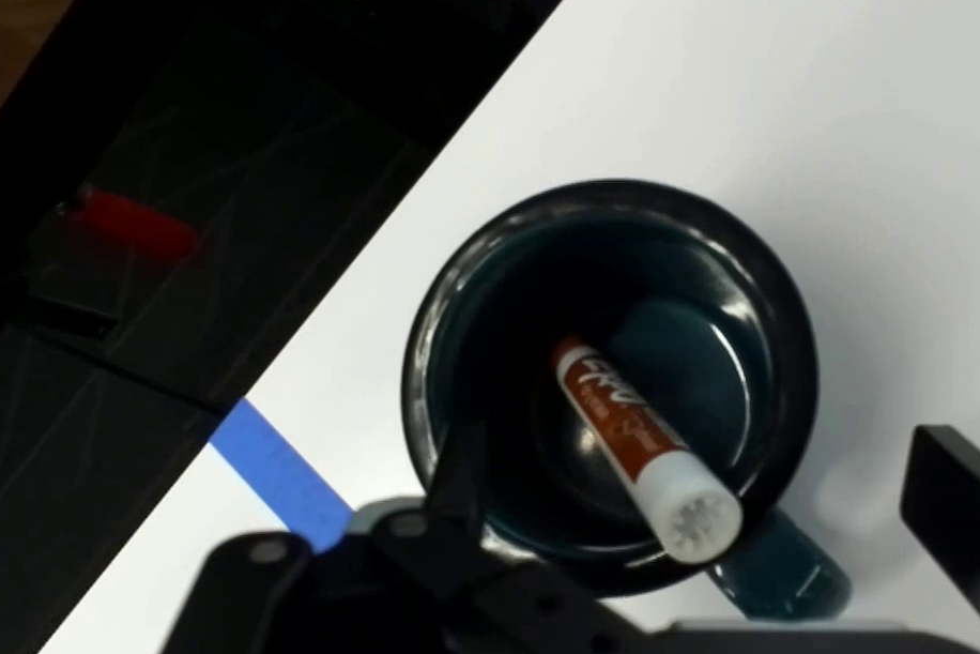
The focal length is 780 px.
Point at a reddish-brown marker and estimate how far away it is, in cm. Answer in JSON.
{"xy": [619, 416], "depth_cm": 20.1}
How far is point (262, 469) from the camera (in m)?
0.314
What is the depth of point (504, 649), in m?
0.088
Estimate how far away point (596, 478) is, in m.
0.258
